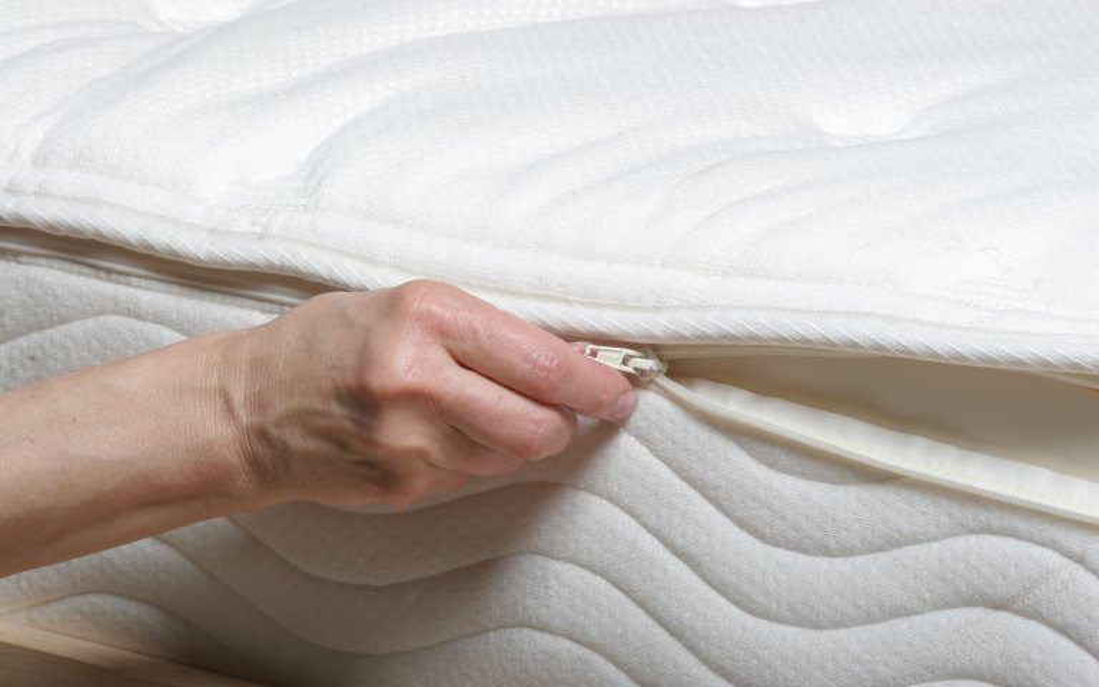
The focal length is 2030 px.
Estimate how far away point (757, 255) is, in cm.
62.3
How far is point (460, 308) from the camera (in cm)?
60.8
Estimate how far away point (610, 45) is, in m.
0.739
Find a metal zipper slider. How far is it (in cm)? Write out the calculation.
Pixel: (628, 361)
Edges: (584, 349), (666, 369)
Size in the image = √((666 - 584)² + (369 - 349)²) = 84 px
Actual size ≈ 2.6 cm
Depth = focal length · actual size / size in the image = 2030 · 2.6 / 84 = 62.8 cm
